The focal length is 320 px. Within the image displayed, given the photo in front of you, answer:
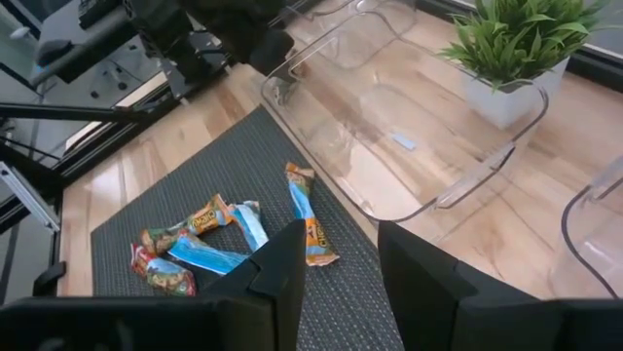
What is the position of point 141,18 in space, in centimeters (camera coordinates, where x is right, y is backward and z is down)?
(-28.7, -52.4, -26.7)

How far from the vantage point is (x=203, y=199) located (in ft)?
1.540

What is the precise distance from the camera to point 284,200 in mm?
412

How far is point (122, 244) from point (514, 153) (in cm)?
54.6

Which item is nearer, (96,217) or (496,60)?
(496,60)

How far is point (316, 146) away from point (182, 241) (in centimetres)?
21.6

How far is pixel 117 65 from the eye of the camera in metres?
2.828

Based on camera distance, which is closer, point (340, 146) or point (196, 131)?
point (340, 146)

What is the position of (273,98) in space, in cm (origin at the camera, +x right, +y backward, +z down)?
(-6.8, -53.8, -13.3)

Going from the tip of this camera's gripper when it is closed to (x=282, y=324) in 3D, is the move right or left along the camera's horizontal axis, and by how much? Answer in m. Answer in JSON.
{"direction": "left", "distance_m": 0.017}

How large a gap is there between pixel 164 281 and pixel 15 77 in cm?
406.0

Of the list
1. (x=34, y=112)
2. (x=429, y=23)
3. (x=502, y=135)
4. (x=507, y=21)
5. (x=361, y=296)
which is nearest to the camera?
(x=507, y=21)

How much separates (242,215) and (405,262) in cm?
32.5

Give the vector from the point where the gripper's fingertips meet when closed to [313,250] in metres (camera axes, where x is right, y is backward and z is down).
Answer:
(-0.009, -0.223, 0.058)

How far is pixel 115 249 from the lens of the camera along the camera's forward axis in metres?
0.485

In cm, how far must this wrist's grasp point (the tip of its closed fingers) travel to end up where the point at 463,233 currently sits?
24.5

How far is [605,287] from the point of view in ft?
0.811

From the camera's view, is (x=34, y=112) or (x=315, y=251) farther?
(x=34, y=112)

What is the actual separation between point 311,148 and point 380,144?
0.097m

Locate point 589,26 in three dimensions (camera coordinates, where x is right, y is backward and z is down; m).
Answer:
(0.214, -0.243, -0.117)

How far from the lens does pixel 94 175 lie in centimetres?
62.4

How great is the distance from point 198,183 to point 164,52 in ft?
0.895

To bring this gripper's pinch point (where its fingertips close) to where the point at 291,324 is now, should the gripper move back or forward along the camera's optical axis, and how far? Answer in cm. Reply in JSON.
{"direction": "back", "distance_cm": 3.2}

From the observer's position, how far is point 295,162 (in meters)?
0.441

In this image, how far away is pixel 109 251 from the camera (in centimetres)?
48.8

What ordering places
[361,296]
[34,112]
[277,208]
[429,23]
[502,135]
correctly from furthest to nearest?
[34,112] → [429,23] → [277,208] → [502,135] → [361,296]

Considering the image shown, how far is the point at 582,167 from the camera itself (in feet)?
0.984
